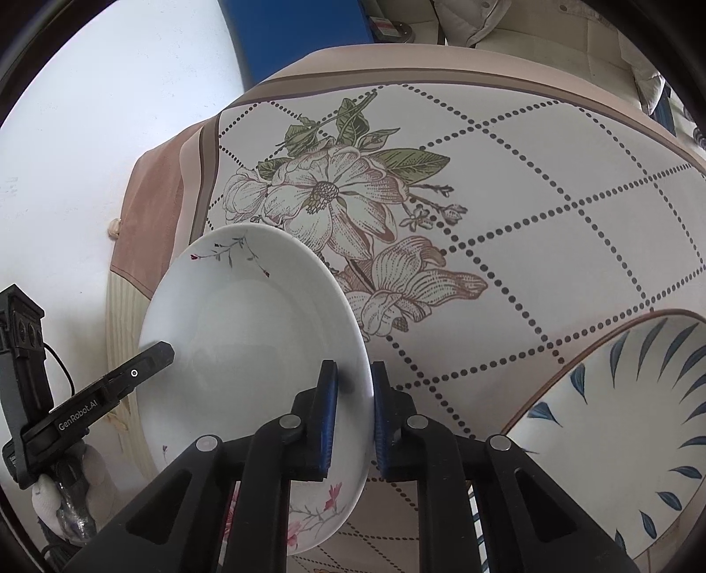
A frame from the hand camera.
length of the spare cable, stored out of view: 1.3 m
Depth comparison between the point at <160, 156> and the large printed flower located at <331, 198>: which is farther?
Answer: The point at <160, 156>
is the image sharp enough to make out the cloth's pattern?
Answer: Yes, the printed flowers and dotted lines are clear.
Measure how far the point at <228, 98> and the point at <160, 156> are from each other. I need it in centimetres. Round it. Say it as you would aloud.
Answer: Thirty-four centimetres
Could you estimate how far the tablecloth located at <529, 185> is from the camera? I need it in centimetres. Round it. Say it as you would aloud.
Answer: Ten centimetres
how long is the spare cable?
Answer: 1.3 m
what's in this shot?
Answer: A black gripper has its jaws at the rim of a white plate with small floral decoration, on a table with a floral patterned cloth, with a second leaf-patterned dish to the right and another gripper at the left.
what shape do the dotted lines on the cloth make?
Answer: a diamond grid
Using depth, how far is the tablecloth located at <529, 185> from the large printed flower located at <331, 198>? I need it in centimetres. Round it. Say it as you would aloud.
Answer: Eleven centimetres
